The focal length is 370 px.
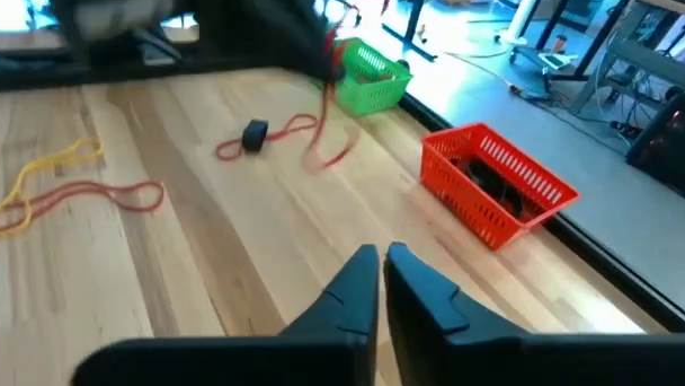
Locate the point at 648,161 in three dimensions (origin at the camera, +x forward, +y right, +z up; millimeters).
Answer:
(2283, 1964, 199)

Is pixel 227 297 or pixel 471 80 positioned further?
pixel 471 80

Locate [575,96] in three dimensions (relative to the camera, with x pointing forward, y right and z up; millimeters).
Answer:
(2906, 1886, 781)

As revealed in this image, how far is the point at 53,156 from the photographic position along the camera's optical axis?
377 millimetres

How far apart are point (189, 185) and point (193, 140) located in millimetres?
80

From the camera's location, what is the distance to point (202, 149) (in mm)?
426

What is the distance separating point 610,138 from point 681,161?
18.16 inches

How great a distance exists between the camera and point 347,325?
5.9cm

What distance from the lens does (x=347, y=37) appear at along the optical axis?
613 millimetres

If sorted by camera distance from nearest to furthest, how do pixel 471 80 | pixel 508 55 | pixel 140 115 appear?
pixel 140 115, pixel 471 80, pixel 508 55

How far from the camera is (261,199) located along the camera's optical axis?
383 millimetres

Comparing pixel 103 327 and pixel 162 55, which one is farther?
pixel 162 55

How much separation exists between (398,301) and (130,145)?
1.381 feet

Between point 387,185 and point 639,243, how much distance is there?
1965 millimetres

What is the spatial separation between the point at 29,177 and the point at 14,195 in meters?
0.026

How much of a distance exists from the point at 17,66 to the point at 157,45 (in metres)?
0.162

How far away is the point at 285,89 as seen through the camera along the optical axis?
0.562 meters

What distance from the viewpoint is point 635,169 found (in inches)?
90.12

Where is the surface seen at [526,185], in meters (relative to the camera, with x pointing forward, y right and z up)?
(0.430, 0.220, 0.009)

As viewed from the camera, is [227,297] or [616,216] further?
[616,216]

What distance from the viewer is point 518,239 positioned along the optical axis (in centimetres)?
40.2

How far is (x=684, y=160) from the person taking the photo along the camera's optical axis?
2147 millimetres

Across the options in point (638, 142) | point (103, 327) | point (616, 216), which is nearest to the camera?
point (103, 327)
